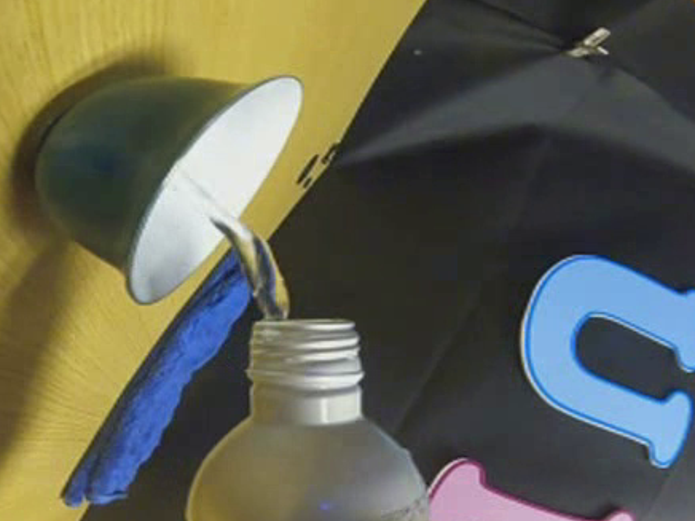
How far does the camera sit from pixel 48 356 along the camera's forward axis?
7.92 inches

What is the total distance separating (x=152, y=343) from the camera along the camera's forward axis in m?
0.372

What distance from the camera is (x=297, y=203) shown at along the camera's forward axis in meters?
0.706

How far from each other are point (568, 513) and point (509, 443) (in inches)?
5.18

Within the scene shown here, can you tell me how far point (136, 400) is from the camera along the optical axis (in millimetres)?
354

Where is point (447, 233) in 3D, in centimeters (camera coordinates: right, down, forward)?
(14.0, -4.8, 67.4)

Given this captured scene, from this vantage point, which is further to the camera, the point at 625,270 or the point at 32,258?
the point at 625,270

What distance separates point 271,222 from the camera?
60.0 cm

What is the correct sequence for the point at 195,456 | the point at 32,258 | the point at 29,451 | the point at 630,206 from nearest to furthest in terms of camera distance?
the point at 32,258 < the point at 29,451 < the point at 195,456 < the point at 630,206

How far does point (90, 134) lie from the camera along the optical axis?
111mm

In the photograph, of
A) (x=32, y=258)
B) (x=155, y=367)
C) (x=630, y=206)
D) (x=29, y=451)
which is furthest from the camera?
(x=630, y=206)

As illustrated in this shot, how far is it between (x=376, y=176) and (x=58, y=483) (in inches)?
25.05

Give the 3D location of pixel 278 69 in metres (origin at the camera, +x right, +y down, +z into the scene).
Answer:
(-0.040, -0.149, 0.292)

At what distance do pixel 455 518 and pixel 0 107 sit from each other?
55.6 cm

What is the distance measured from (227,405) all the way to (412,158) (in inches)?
19.69

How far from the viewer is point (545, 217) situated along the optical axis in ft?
2.242

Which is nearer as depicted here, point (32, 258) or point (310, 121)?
point (32, 258)

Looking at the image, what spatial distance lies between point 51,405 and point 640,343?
2.175 feet

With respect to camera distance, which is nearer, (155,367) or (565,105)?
(155,367)

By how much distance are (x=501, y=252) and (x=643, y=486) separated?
16.48 inches

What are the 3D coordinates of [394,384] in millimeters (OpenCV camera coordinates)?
(56, 161, 541)

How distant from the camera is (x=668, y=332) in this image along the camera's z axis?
0.560m

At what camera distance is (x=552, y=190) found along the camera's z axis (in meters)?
0.673
